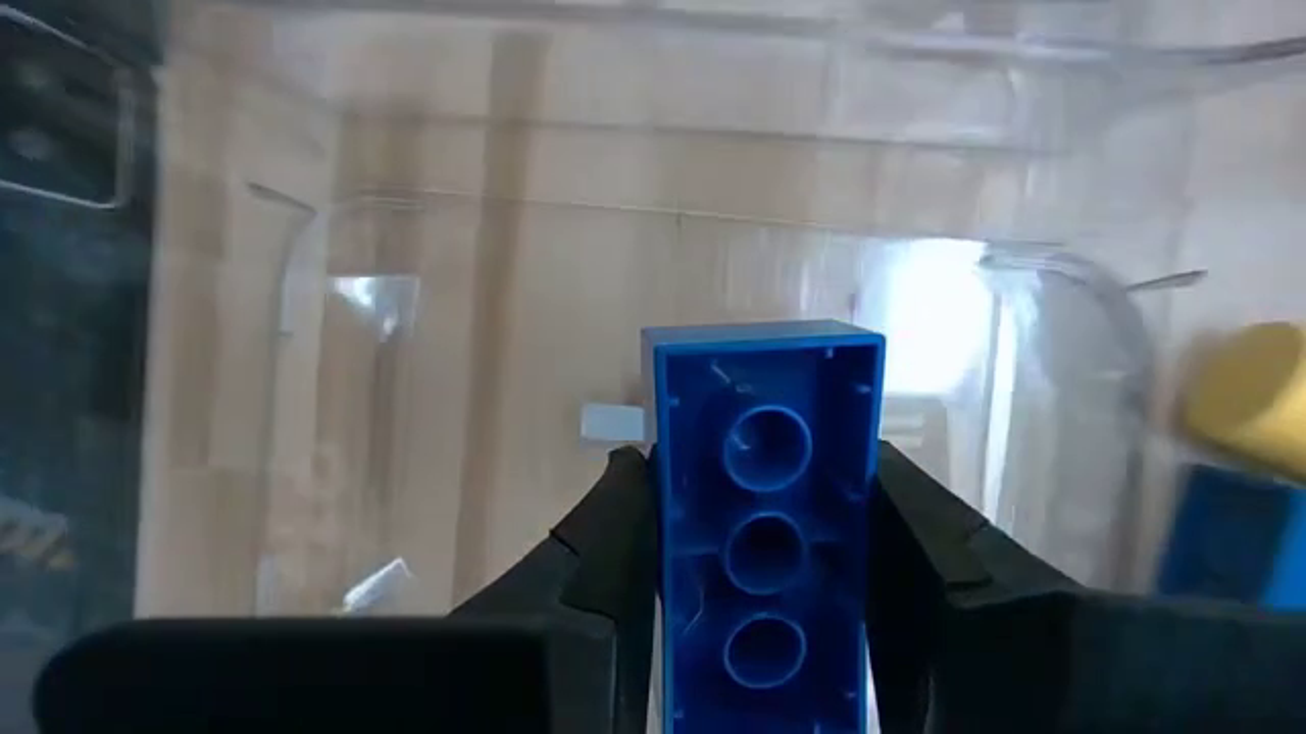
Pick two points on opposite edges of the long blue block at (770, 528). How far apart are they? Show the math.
True size ≈ 2.6 cm
Edge pixels: (662, 528), (866, 528)
Size in the image = 866 − 662 = 204 px
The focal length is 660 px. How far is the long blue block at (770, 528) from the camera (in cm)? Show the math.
Depth = focal length × true size ÷ size in the image = 660 × 2.6 ÷ 204 = 8.4 cm
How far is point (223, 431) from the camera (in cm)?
18.0
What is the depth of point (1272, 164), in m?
0.148
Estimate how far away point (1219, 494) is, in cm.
14.7
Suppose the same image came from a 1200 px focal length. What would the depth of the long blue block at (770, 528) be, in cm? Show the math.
Depth = focal length × true size ÷ size in the image = 1200 × 2.6 ÷ 204 = 15.3 cm
